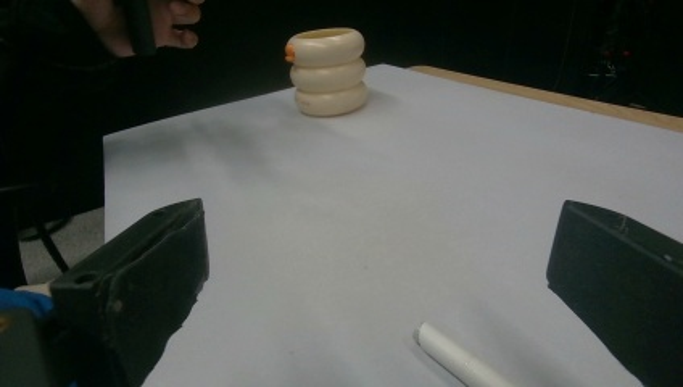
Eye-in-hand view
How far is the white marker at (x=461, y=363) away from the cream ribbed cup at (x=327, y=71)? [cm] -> I get 37 cm.
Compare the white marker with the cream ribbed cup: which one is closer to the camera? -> It's the white marker.
